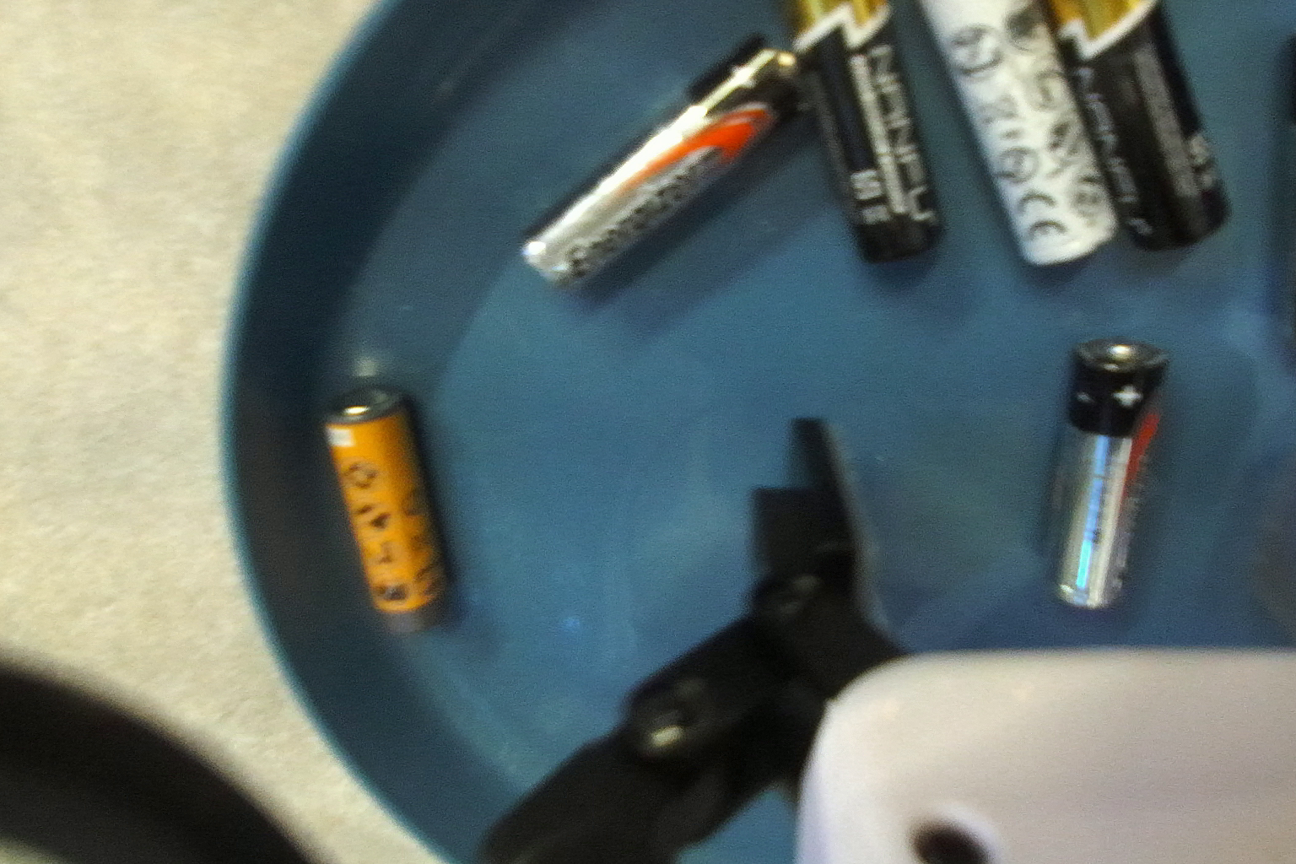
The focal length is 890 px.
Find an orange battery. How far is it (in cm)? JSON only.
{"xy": [385, 504], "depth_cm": 16.5}
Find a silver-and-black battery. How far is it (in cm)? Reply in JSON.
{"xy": [1106, 475], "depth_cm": 15.7}
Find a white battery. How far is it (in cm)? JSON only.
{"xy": [1020, 114], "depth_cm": 12.9}
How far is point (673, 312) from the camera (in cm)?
15.9
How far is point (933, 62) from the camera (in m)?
0.14
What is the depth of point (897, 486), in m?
0.17
